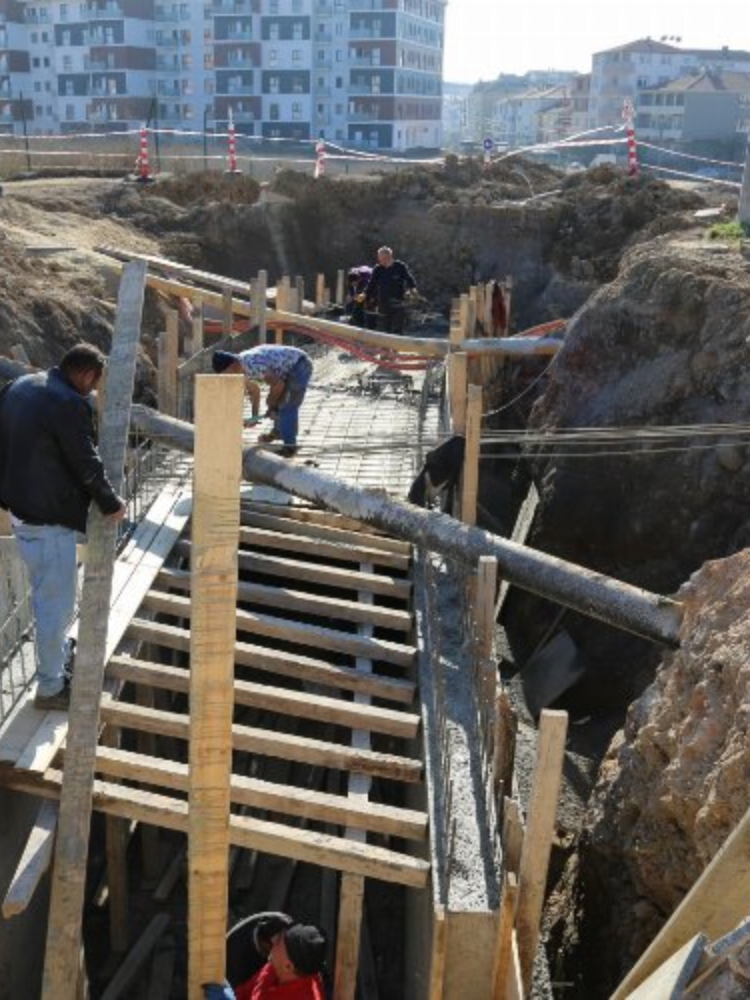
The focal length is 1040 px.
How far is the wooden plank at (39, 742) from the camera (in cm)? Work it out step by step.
Edge pixels: (63, 712), (28, 771)
Actual span ~ 33.4 cm
Apparent span = sqrt((63 - 28)**2 + (771 - 712)**2) = 69 px
Depth = focal length * actual span / apparent span = 1040 * 33.4 / 69 = 503.4 cm
